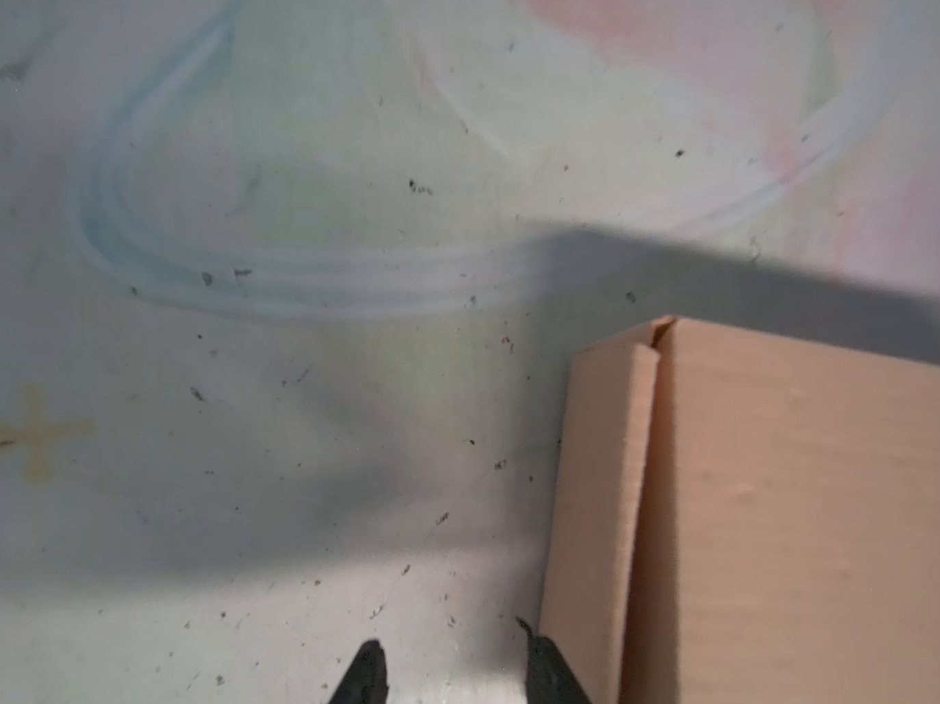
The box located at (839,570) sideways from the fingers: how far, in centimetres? 8.8 cm right or so.
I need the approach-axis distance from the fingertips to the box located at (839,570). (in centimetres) 1.3 cm more.
